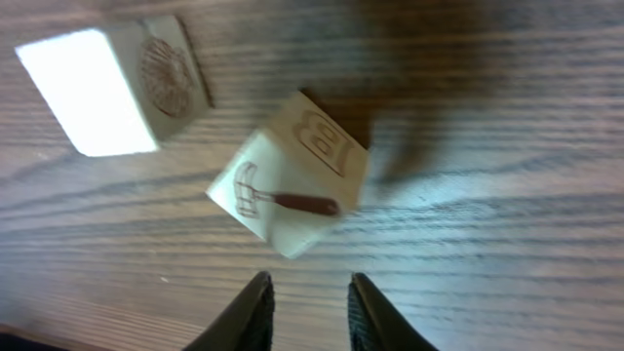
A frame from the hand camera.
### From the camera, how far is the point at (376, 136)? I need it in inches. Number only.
3.8

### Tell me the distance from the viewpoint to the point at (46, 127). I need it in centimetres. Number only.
13.5

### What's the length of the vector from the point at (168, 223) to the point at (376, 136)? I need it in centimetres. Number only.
10.6

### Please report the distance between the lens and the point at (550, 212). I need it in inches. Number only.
3.7

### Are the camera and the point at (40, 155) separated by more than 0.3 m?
no

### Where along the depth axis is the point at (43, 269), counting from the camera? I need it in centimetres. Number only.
21.0

